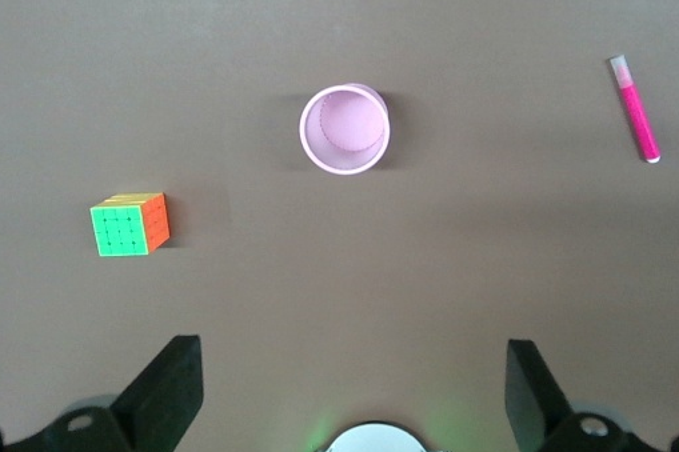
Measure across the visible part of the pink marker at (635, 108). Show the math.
Physical span ≈ 13.0 cm
Edge pixels: (617, 56), (654, 161)
Span in pixels = √((654 - 617)² + (161 - 56)²) = 111 px
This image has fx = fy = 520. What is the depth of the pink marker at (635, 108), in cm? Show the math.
Distance from the camera = focal length × physical span / span in pixels = 520 × 13.0 / 111 = 60.9 cm
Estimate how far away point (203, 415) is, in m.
0.71
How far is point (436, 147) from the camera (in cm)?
61.1
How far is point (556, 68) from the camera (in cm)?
58.6
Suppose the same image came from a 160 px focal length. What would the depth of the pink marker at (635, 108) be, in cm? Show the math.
Distance from the camera = focal length × physical span / span in pixels = 160 × 13.0 / 111 = 18.7 cm
